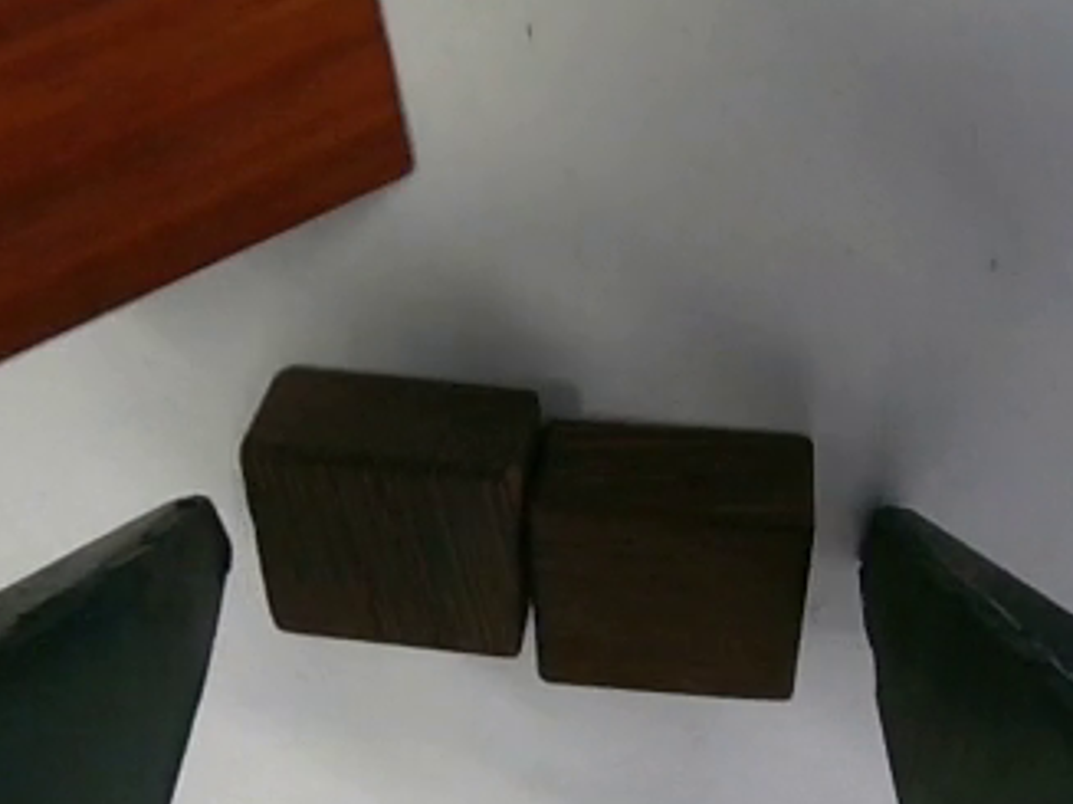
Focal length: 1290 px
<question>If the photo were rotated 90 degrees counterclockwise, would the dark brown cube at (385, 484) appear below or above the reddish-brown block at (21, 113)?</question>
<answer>above</answer>
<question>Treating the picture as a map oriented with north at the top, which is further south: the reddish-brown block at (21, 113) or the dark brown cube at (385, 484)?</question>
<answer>the dark brown cube</answer>
